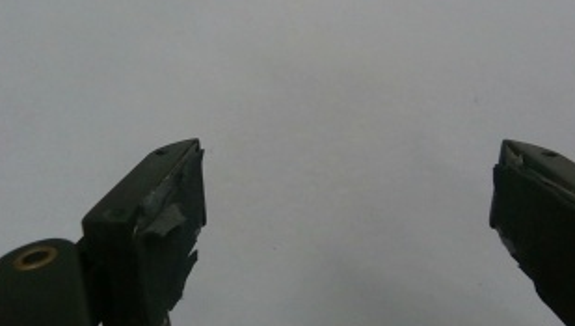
the spot at (432, 187) range from camera: 167 millimeters
the spot at (64, 194) range from camera: 170 millimeters
the spot at (397, 189) range from camera: 167 millimeters
the spot at (320, 23) range from camera: 213 millimeters
the spot at (88, 51) range from camera: 207 millimeters
the spot at (503, 306) range from camera: 144 millimeters
